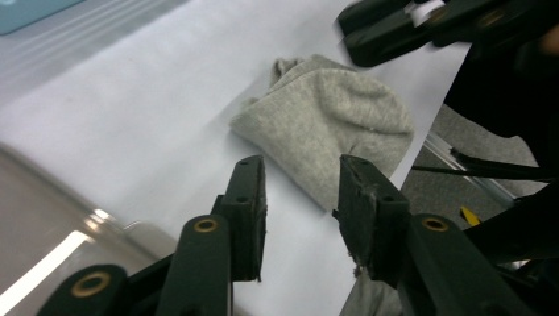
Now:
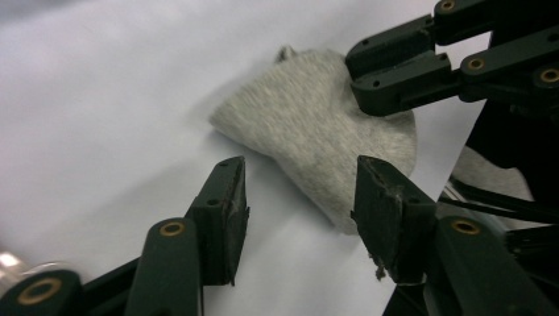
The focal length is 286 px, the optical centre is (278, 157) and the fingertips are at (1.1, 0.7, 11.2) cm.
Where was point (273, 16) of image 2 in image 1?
[266, 30]
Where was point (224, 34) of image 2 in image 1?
[231, 51]
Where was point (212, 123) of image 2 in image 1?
[230, 124]
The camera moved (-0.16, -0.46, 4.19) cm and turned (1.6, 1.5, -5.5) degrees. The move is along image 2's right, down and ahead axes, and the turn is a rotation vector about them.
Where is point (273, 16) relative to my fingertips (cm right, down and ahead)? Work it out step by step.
In image 1: (266, 30)
Lens distortion: small
Corrected for the turn = (266, 30) rotated by (-1.6, -1.5, 5.5) degrees = (270, 38)
Parallax in y = 38 - 16 = 22 px
Pixels from centre = 38 - 157 = -119 px
Depth = (focal length * move down - pixels from centre * move ahead) / parallax = (286 * (-0.46) - (-119) * 4.19) / 22 = (-131.56 - (-498.61)) / 22 = 367.05 / 22 = 16.7 cm
Right of the camera = (x - centre x) * depth / focal length = (273 - 278) * 16.7 / 286 = -0.3 cm
Down from the camera = (y - centre y) * depth / focal length = (16 - 157) * 16.7 / 286 = -8.2 cm
From the fingertips = (right, down, depth) - fingertips = (-0.3, -8.2, 16.7) - (1.1, 0.7, 11.2) = (-1.4, -8.9, 5.5) cm
Between the fingers? no
